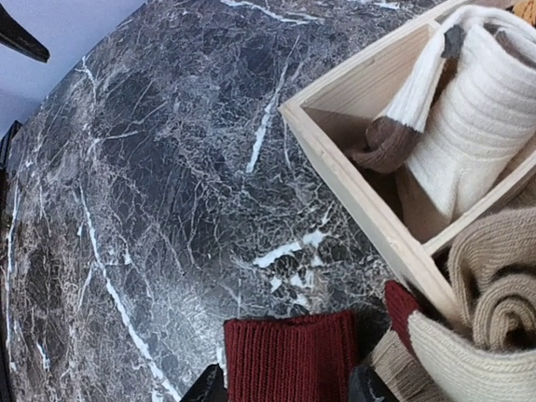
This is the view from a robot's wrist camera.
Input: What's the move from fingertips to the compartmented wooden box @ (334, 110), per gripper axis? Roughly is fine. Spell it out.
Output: two centimetres to the right, then seven centimetres up, then seven centimetres forward
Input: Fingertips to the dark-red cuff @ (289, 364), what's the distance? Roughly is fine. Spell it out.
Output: three centimetres
